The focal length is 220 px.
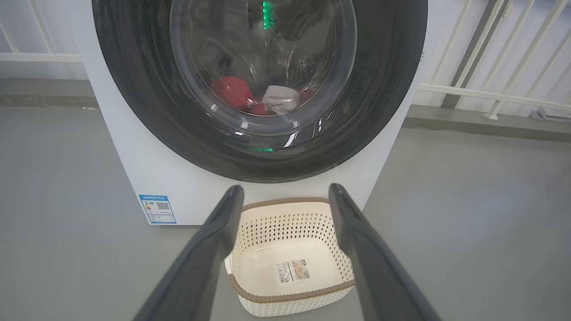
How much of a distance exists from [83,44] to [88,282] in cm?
49.5

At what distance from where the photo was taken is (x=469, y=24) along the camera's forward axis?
3.259 ft

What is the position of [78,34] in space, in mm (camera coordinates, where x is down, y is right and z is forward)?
(-188, -319, 318)

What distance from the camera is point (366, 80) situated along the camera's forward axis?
0.352m

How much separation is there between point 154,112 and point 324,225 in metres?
0.462

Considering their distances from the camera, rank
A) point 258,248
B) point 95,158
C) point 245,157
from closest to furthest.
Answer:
1. point 245,157
2. point 258,248
3. point 95,158

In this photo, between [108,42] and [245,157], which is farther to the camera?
[245,157]

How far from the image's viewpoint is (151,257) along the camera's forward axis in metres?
0.524

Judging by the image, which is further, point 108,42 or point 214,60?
point 214,60

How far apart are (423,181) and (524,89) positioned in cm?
99.8

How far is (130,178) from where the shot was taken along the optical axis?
0.487 m

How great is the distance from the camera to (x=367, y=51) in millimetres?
329

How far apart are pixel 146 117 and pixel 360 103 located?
0.365 meters

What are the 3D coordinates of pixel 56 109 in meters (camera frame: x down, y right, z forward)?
(-0.208, -1.010, 0.915)

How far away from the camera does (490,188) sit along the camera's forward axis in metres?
0.849

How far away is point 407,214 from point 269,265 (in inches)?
19.09

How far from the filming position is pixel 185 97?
38.6cm

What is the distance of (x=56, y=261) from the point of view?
0.488m

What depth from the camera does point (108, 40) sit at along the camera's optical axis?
11.65 inches

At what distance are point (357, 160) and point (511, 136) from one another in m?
1.349

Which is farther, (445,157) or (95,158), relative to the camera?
(445,157)

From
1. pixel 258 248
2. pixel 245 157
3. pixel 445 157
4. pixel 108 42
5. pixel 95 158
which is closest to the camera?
pixel 108 42

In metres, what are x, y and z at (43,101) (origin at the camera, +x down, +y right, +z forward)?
(-0.242, -1.075, 0.913)
